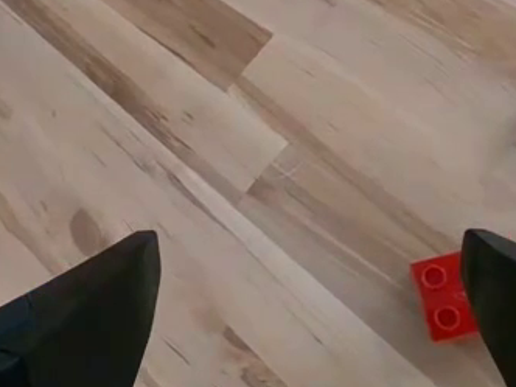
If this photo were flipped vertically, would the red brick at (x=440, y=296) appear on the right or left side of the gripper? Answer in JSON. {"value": "right"}
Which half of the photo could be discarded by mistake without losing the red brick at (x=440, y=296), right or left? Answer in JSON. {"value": "left"}
